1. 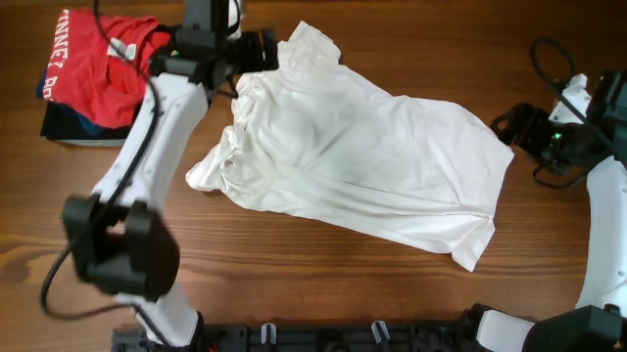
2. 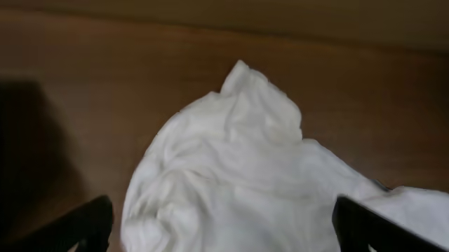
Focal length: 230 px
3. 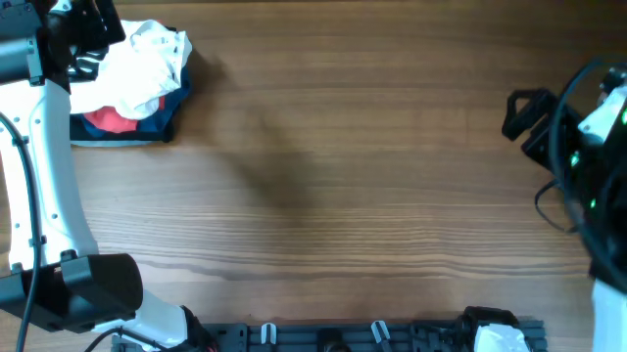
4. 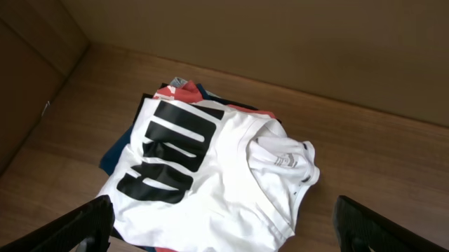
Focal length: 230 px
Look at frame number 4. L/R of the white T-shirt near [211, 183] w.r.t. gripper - Left.
